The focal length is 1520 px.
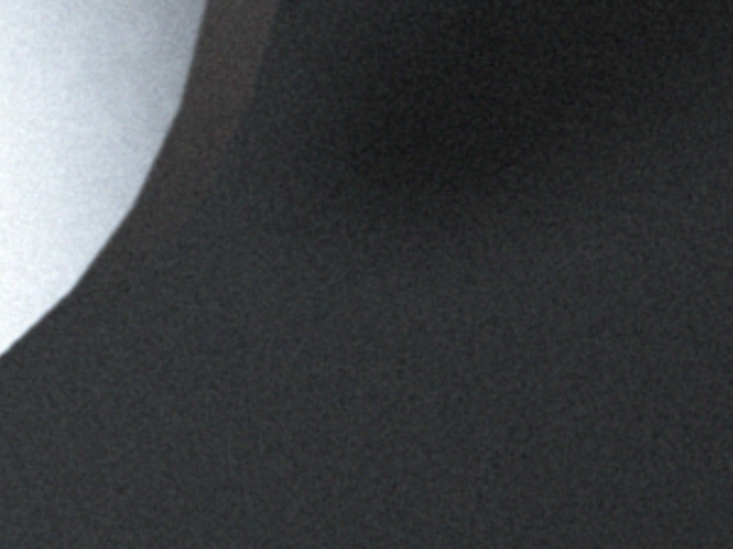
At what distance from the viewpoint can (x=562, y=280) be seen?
0.427 ft

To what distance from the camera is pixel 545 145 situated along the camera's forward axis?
0.406 ft

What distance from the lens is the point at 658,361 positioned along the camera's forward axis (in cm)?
13.5

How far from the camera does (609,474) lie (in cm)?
14.1
